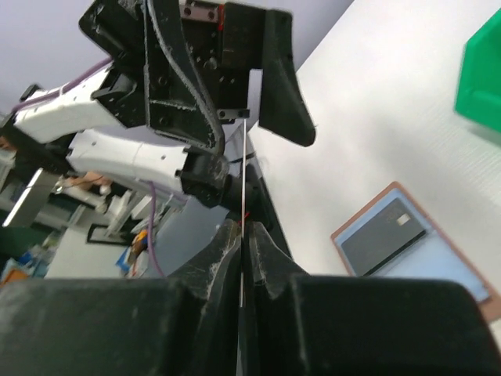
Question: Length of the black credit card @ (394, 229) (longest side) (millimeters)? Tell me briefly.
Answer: Around 83 mm, longest side.

